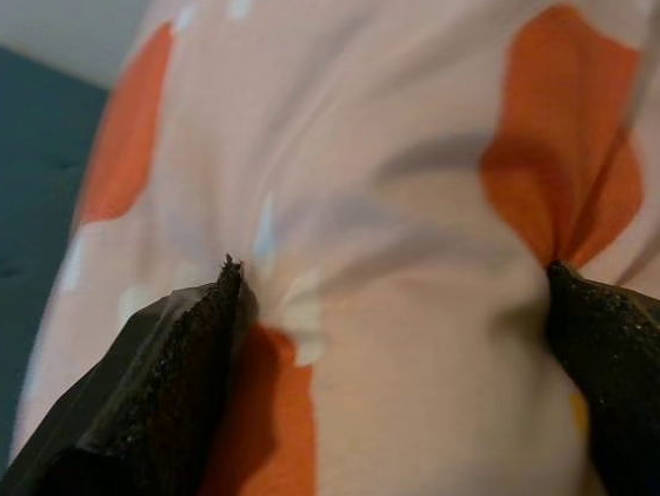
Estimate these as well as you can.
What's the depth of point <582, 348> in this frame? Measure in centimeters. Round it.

Estimated at 8 centimeters.

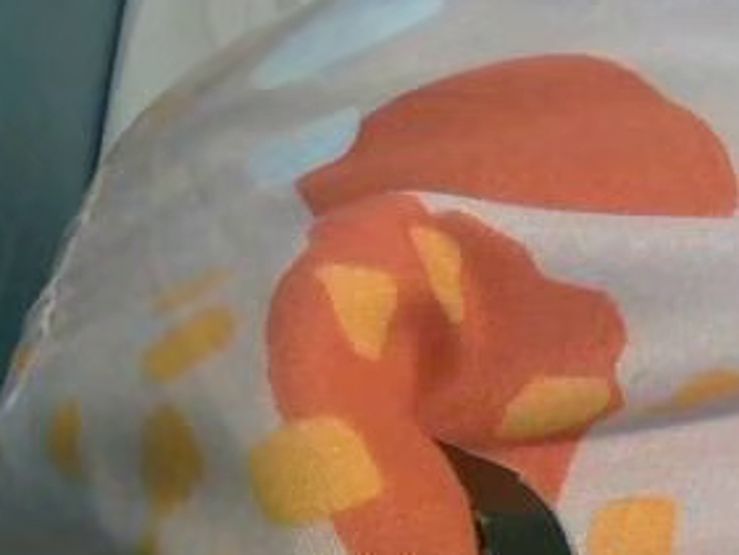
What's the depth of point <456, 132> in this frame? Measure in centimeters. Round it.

Estimated at 12 centimeters.

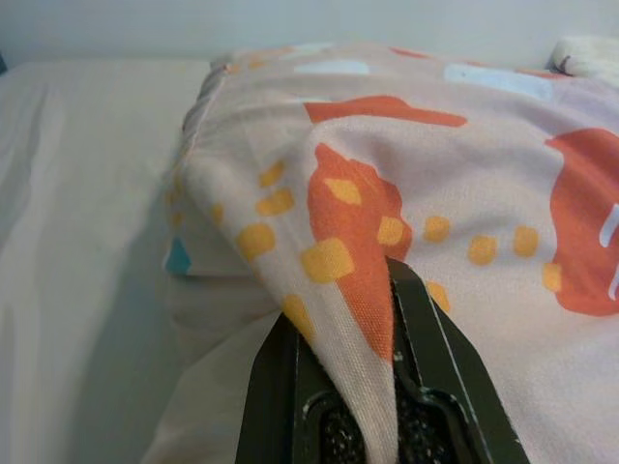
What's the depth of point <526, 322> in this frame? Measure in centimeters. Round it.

Estimated at 11 centimeters.

